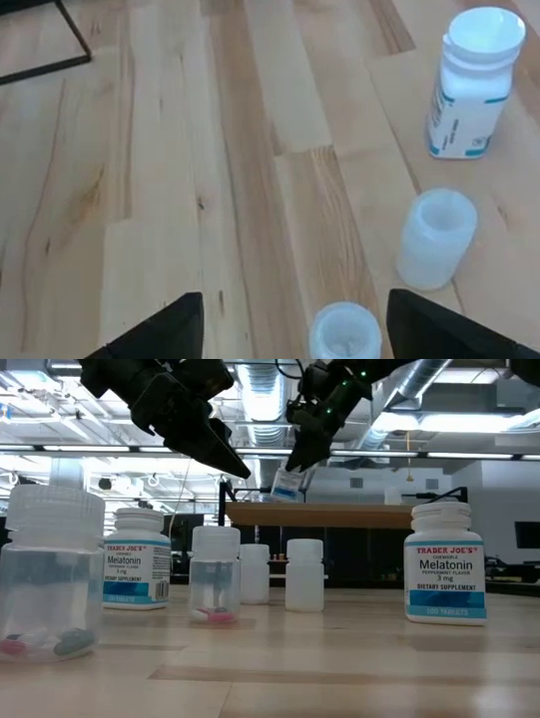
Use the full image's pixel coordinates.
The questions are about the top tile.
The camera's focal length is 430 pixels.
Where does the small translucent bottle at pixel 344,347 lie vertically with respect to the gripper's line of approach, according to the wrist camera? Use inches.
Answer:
2.2 down
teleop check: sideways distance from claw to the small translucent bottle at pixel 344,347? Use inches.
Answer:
1.1 right
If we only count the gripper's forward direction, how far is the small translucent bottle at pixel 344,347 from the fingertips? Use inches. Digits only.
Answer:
2.5
